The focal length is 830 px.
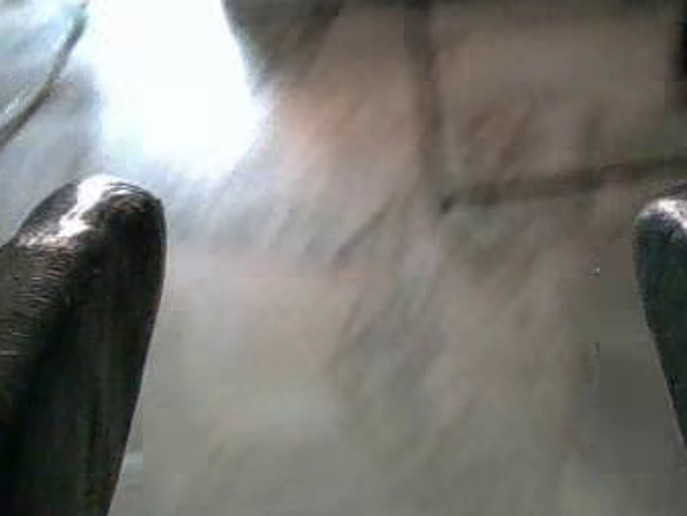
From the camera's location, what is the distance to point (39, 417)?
0.06 meters

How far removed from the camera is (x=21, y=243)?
0.264 ft

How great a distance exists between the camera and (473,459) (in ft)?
3.00

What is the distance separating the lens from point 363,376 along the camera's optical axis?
101.4 cm

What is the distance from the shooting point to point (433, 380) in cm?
99.7

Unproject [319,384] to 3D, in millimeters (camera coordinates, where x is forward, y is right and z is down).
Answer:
(1016, -29, 151)

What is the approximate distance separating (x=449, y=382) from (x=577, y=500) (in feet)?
0.64

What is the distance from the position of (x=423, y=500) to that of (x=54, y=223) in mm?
853

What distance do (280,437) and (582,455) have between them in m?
0.33

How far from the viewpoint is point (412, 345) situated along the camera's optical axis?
1042mm

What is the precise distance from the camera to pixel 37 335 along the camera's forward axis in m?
0.07

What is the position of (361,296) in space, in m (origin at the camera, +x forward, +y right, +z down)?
(1.117, 0.025, 0.050)

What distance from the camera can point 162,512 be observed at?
91.9 centimetres

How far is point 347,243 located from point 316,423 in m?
0.31

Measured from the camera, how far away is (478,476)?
2.952ft

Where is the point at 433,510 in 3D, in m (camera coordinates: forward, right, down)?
(0.882, 0.094, 0.261)
